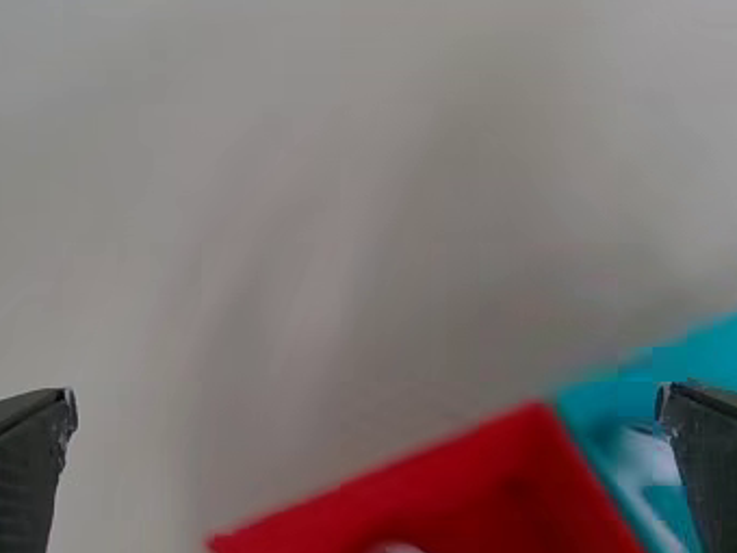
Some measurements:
Give me the range from the camera to the point at (x=709, y=471).
0.090 m
how about the point at (x=24, y=551), is it farther than 0.2 m from the camera
nope
Of the two, the point at (x=545, y=547) and the point at (x=722, y=397), which one is farther back?
the point at (x=545, y=547)
i need the depth for the point at (x=595, y=521)
0.169 m
